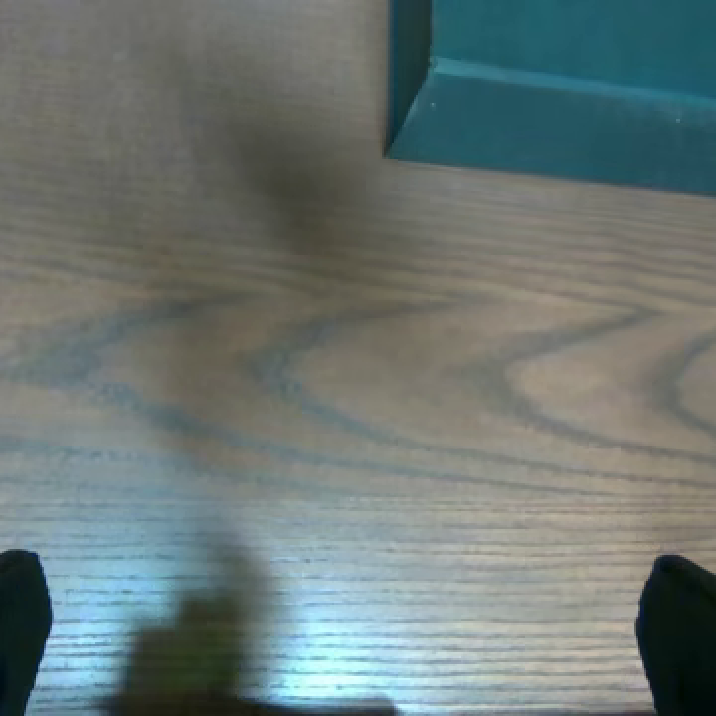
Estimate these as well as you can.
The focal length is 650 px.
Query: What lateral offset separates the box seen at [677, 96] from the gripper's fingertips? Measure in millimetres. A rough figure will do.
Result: 143 right
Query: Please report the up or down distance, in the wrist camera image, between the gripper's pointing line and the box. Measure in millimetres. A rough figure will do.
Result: 53 up
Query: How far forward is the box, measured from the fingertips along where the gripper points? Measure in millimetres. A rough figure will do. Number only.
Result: 221
